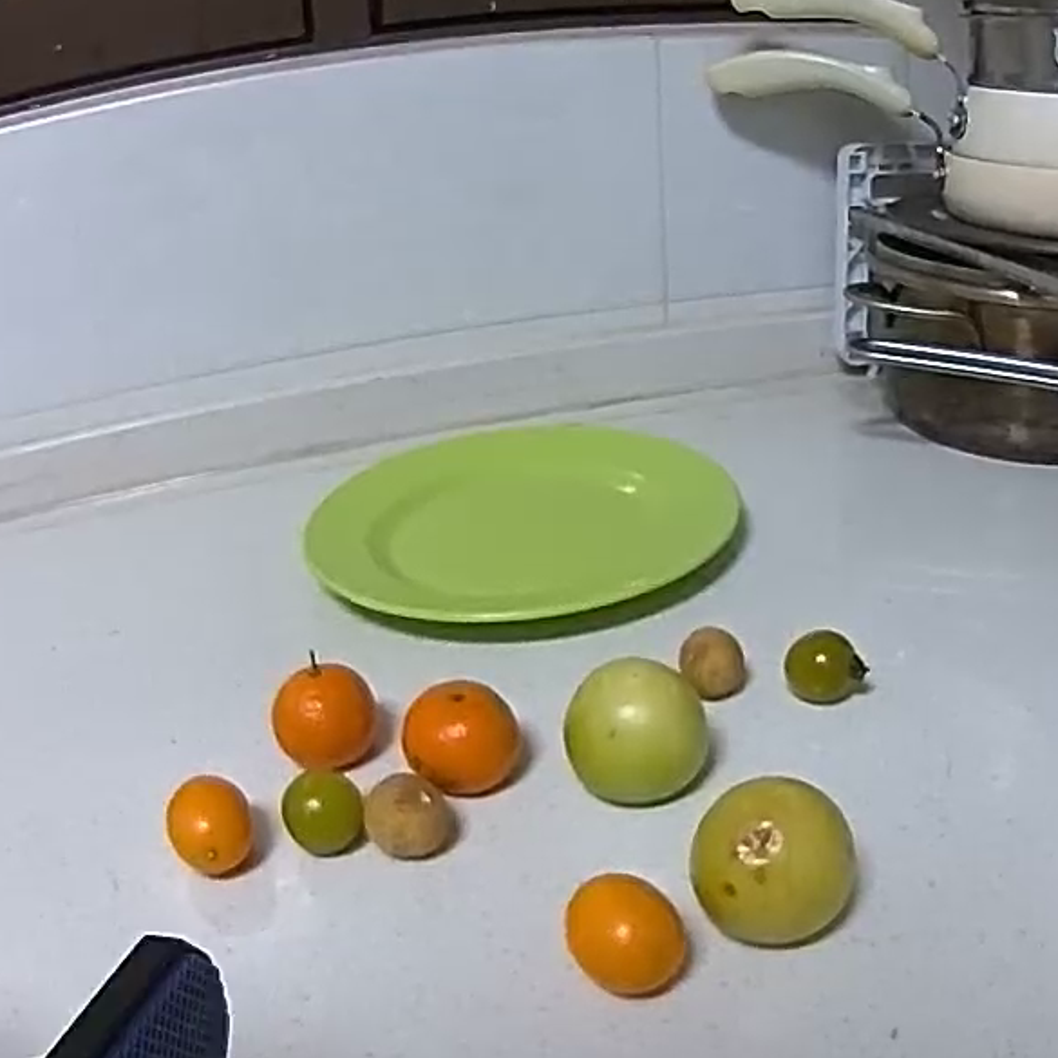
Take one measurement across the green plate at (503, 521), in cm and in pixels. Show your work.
Real span ≈ 21.7 cm
Edges: (304, 544), (740, 507)
Span in the image = √((740 − 304)² + (544 − 507)²) = 438 px
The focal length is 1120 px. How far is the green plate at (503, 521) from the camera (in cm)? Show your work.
Depth = focal length × real span / span in the image = 1120 × 21.7 / 438 = 55.5 cm
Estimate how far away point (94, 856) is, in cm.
35.6
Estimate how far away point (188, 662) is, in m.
0.471
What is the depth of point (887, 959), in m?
0.316
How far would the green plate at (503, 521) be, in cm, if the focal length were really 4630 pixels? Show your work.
Depth = focal length × real span / span in the image = 4630 × 21.7 / 438 = 229.4 cm
